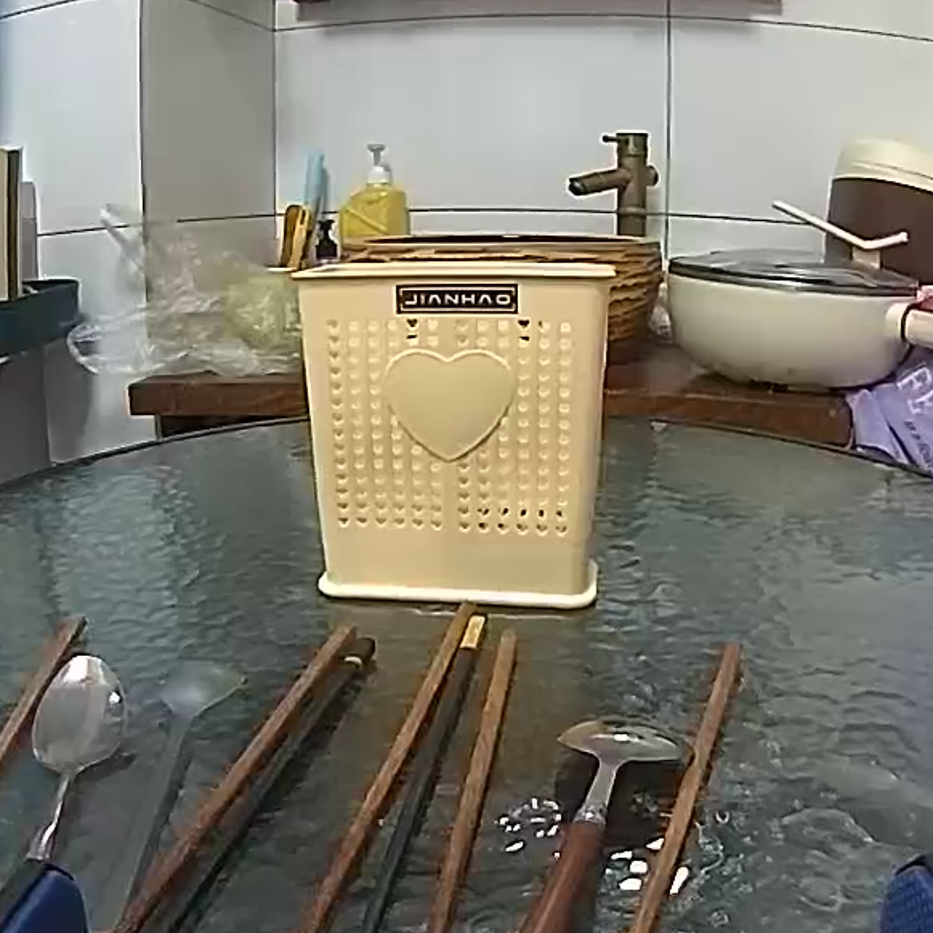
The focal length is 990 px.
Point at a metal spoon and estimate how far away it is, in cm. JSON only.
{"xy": [82, 710], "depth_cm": 33.7}
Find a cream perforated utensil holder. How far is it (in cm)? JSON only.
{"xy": [457, 385], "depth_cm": 43.0}
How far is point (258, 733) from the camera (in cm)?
36.0
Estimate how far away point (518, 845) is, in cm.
29.6
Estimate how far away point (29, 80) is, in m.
1.025
